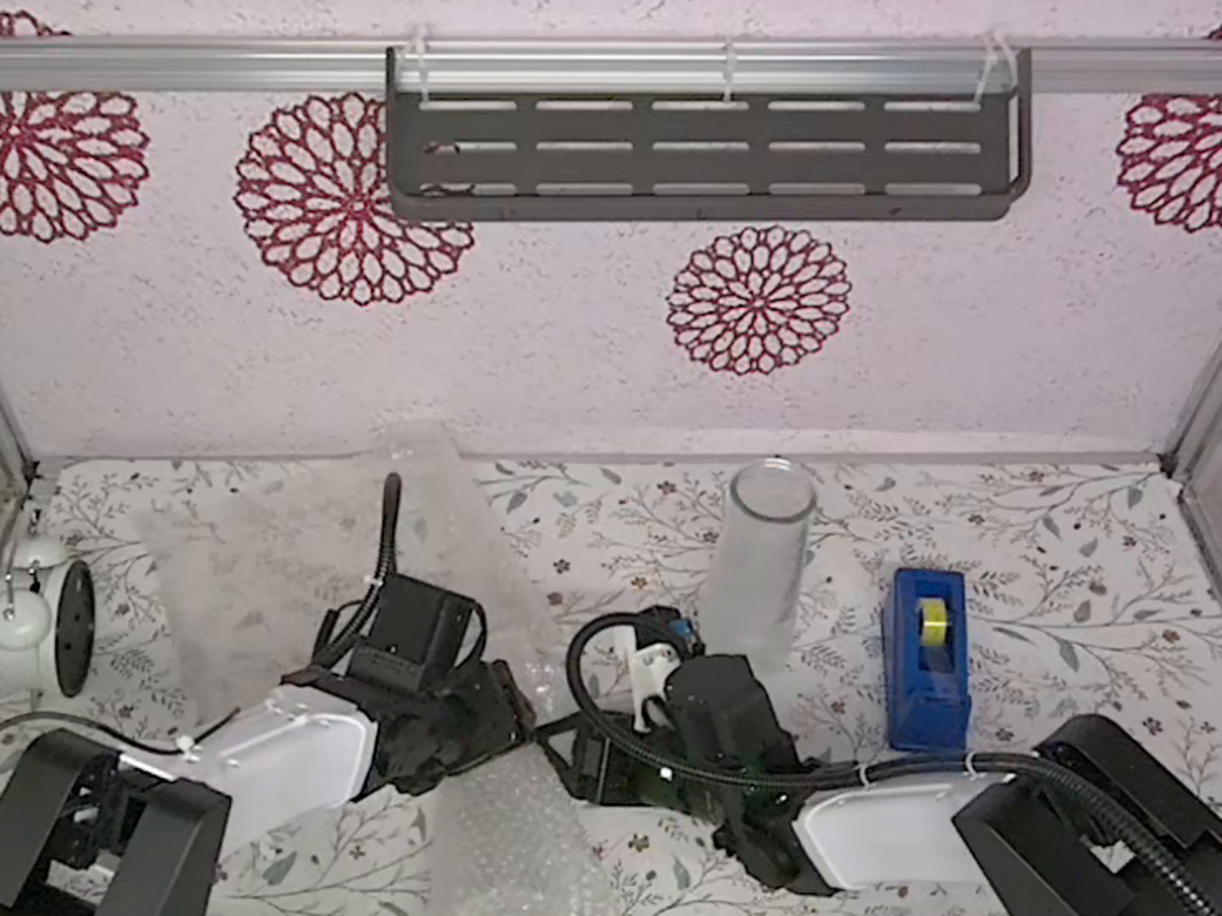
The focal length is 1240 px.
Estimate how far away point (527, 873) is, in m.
0.871
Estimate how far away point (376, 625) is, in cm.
79.4
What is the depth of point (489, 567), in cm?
113.5
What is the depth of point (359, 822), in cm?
98.9
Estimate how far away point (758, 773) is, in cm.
79.4
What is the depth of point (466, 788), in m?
0.923
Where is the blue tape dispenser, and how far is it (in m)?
(930, 677), 1.011 m
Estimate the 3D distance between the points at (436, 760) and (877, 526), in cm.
55.2
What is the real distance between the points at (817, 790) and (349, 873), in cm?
39.0
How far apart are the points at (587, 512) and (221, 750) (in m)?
0.663
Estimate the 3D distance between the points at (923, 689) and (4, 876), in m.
0.717
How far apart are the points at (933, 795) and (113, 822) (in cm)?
40.3
